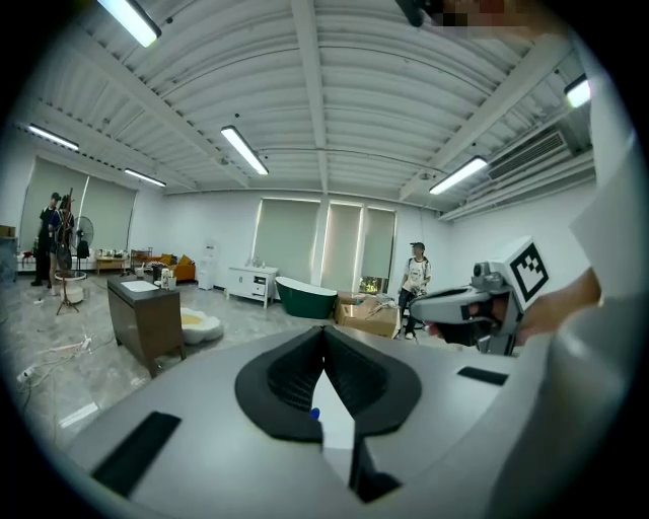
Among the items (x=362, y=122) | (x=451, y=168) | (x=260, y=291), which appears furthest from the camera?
(x=260, y=291)

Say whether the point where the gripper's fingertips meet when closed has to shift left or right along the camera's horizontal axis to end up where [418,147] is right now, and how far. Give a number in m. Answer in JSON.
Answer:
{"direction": "right", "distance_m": 1.390}

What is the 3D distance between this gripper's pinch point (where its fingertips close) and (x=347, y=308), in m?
2.448

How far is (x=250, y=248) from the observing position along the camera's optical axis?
3.687 metres

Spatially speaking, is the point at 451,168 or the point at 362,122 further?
the point at 451,168

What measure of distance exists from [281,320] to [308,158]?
9.927 feet

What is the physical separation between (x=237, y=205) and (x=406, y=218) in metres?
4.401

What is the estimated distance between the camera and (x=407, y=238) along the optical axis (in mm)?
3483

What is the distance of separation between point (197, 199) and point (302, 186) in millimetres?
3335

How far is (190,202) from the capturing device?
372.1 centimetres

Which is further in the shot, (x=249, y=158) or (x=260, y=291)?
(x=260, y=291)

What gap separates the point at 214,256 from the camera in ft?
11.939

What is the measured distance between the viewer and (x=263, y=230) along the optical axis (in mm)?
3753

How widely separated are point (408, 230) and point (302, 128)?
3176 mm

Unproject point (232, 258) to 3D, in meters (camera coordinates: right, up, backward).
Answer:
(-2.342, -0.104, -3.691)

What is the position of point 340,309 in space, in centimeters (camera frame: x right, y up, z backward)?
(31.9, -96.1, -258.8)

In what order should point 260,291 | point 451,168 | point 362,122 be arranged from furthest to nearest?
point 260,291, point 451,168, point 362,122

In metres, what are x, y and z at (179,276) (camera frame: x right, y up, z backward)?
(-3.792, -0.569, -3.206)

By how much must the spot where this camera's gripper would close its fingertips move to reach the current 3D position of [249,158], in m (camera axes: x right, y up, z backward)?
(-1.120, 1.547, -1.902)

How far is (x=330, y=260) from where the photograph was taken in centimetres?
367.0

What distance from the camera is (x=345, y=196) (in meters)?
3.645

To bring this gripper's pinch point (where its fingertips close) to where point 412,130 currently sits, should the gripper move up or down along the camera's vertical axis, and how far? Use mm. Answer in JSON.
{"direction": "up", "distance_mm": 1657}

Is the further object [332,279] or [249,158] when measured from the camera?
[332,279]

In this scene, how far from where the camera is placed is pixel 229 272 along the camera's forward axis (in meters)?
3.151

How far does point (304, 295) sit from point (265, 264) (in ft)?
4.955

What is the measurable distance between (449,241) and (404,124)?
3.309 m

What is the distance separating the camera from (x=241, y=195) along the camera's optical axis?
373.9 cm
